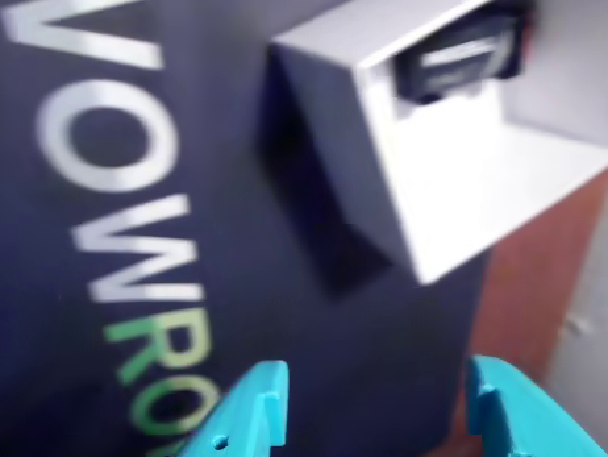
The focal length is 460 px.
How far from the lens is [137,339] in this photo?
0.200 meters

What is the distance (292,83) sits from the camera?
19.5cm

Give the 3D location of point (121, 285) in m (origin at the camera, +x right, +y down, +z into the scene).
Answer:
(-0.077, 0.024, 0.187)

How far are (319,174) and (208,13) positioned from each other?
0.083 m

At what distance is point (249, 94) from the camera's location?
0.626 ft

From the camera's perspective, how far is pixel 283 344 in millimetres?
250

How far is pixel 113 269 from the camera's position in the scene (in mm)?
183

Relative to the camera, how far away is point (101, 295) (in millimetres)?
184

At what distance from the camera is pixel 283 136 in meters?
0.206

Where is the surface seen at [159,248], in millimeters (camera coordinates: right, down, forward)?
(-61, 8, 191)

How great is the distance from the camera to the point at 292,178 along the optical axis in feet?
0.709

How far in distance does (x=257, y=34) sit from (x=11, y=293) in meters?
0.136

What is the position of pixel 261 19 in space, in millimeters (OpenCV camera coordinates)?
(-17, -79, 183)

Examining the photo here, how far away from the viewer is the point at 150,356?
0.206m
